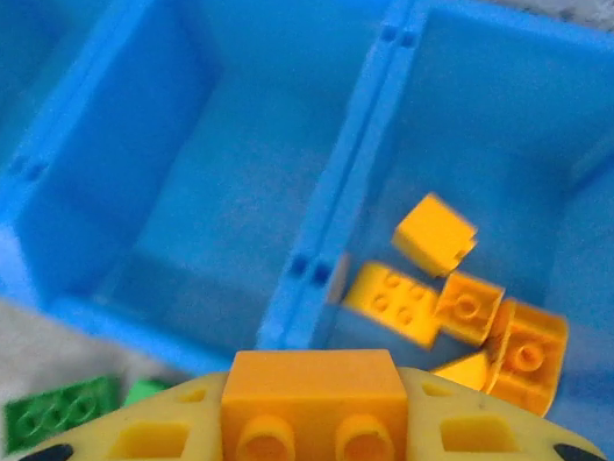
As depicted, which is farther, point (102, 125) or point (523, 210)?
point (523, 210)

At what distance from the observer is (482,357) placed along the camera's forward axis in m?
0.259

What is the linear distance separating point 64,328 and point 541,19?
35.2 centimetres

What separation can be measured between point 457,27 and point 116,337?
0.258 meters

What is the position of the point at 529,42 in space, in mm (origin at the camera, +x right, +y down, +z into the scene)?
(123, -104, 247)

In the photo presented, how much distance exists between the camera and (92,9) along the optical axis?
34.0 cm

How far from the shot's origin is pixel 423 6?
9.58 inches

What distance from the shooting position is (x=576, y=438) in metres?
0.065

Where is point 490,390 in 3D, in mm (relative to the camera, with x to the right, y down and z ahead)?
(100, 88, 249)

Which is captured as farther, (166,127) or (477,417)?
(166,127)

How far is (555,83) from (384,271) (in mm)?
152

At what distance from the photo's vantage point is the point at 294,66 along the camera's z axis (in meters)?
0.325

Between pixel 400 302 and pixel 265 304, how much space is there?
8.9 centimetres

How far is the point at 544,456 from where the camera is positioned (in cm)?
5.9

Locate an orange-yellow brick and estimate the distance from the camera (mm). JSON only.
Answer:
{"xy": [314, 415], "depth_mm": 74}

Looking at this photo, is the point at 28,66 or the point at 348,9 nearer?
the point at 348,9

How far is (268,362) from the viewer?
0.084 metres

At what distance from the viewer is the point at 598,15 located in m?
0.292
